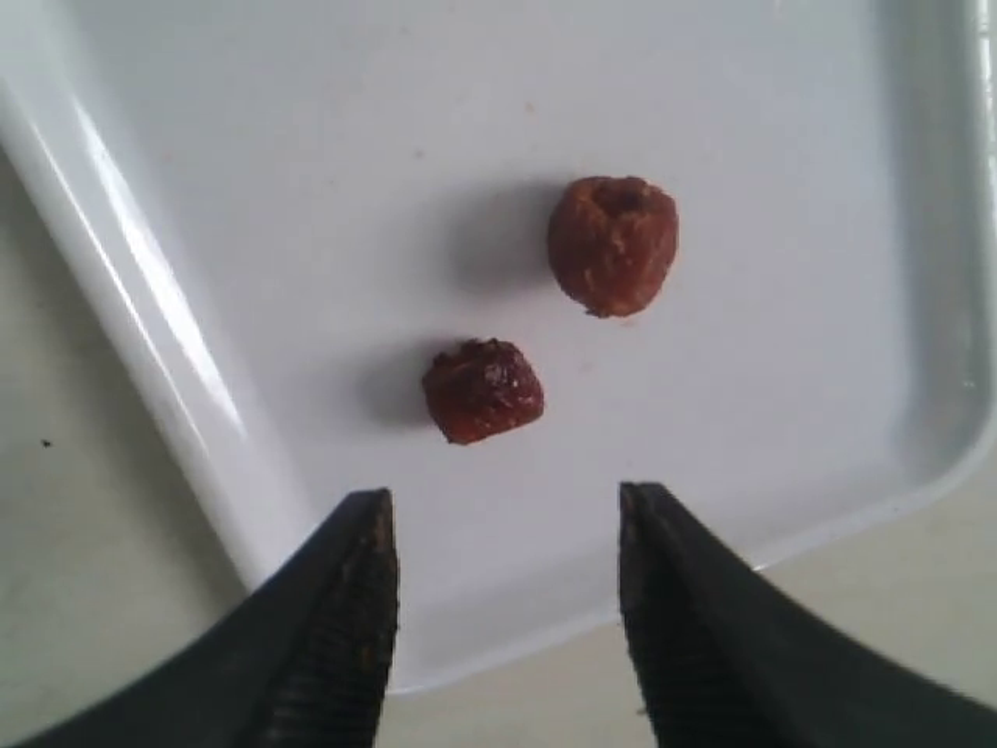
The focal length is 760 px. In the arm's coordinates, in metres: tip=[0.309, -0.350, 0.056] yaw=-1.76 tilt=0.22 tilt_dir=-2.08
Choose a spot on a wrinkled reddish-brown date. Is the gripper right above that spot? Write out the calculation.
Wrinkled reddish-brown date: pixel (483, 388)
Where the gripper would land: (457, 397)
Error right in the picture ~ 0.006 m
Error up in the picture ~ 0.002 m
Picture right, in the arm's axes = (cos(yaw), sin(yaw)) = (cos(-1.76), sin(-1.76)) = (-0.188, -0.982)
Picture up, in the arm's axes = (-sin(yaw), cos(yaw)) = (0.982, -0.188)
Move = error right * picture right + error up * picture up = 0.006 * (-0.188, -0.982) + 0.002 * (0.982, -0.188) = (0.001, -0.006) m
Goal = tip + move = (0.309, -0.350) + (0.001, -0.006) = (0.310, -0.356) m
Length of the move = sqrt(0.001**2 + (-0.006)**2) = 0.006 m
Lined up (within 0.02 m)? 0.006 < 0.02, so yes
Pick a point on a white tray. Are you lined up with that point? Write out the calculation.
White tray: pixel (296, 195)
Where the gripper would land: (457, 397)
Error right in the picture ~ -0.029 m
Error up in the picture ~ 0.040 m
Picture right, in the arm's axes = (cos(yaw), sin(yaw)) = (cos(-1.76), sin(-1.76)) = (-0.188, -0.982)
Picture up, in the arm's axes = (-sin(yaw), cos(yaw)) = (0.982, -0.188)
Move = error right * picture right + error up * picture up = -0.029 * (-0.188, -0.982) + 0.040 * (0.982, -0.188) = (0.045, 0.021) m
Goal = tip + move = (0.309, -0.350) + (0.045, 0.021) = (0.354, -0.329) m
Length of the move = sqrt(0.045**2 + 0.021**2) = 0.050 m
Lined up (within 0.02 m)? 0.050 >= 0.02, so no
